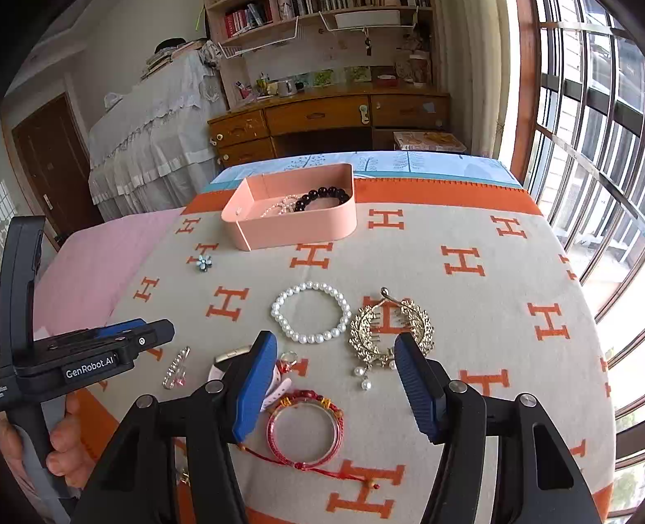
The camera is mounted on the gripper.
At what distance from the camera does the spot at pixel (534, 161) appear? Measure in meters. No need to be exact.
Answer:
~0.61 m
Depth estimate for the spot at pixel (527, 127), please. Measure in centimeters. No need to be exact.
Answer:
~56 cm
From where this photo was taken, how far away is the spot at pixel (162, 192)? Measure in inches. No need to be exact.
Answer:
~54 in
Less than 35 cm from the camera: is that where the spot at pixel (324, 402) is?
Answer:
yes
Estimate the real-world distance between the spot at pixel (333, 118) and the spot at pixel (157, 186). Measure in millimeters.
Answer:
~1181 mm
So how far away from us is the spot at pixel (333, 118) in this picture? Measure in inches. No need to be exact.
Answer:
~40 in
